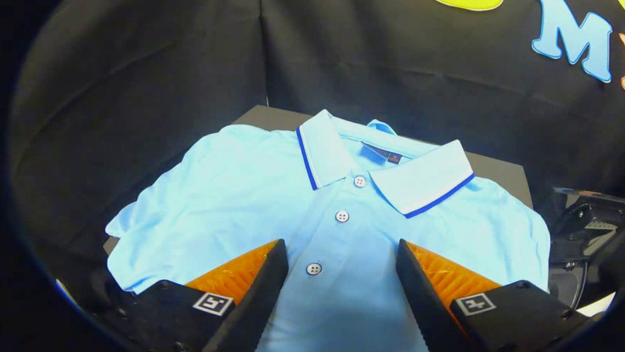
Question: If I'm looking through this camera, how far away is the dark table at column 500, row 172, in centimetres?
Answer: about 21.0 cm

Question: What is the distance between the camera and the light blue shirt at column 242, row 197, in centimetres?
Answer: about 19.2 cm

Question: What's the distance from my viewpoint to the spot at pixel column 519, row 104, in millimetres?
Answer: about 479 mm

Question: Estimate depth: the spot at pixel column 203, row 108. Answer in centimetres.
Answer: about 63.4 cm

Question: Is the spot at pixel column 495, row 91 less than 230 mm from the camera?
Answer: no

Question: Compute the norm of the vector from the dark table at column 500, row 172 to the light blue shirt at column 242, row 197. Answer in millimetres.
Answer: about 284 mm

